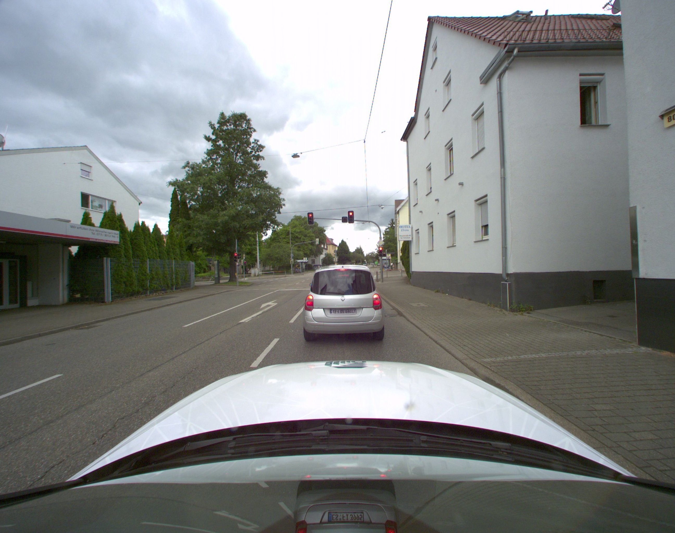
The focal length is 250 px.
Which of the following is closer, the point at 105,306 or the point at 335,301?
the point at 335,301

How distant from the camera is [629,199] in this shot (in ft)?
13.3

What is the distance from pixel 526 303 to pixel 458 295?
3.16 meters

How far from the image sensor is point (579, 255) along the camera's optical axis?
7.01m

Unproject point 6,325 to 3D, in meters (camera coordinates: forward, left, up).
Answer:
(7.44, 9.88, -1.75)

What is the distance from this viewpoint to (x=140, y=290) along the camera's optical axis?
545 inches

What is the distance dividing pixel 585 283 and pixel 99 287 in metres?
19.1

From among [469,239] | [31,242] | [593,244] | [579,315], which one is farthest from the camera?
[31,242]

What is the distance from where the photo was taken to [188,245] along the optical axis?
21.7 metres

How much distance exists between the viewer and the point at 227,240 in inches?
996

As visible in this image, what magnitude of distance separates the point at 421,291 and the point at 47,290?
17.9 m

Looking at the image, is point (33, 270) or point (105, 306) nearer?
point (105, 306)

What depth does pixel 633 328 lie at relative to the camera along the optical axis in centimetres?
405

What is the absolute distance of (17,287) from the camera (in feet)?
39.0

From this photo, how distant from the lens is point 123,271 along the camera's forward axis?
1286cm

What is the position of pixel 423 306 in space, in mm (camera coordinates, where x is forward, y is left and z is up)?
(8399, -2691, -1368)

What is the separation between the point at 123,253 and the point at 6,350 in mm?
8764

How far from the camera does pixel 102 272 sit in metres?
12.2

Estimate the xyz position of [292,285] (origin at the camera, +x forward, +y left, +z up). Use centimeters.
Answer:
(2084, 407, -168)

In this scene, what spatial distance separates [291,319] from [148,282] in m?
12.3

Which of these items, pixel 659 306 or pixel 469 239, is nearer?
pixel 659 306

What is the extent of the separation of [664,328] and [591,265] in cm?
411

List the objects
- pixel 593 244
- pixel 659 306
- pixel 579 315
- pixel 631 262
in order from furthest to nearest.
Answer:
pixel 593 244 → pixel 579 315 → pixel 631 262 → pixel 659 306
